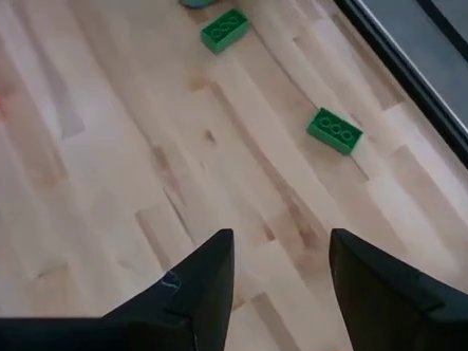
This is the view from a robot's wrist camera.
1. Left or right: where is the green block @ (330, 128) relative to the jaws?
Right
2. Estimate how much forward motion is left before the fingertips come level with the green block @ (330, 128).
About 33.9 cm
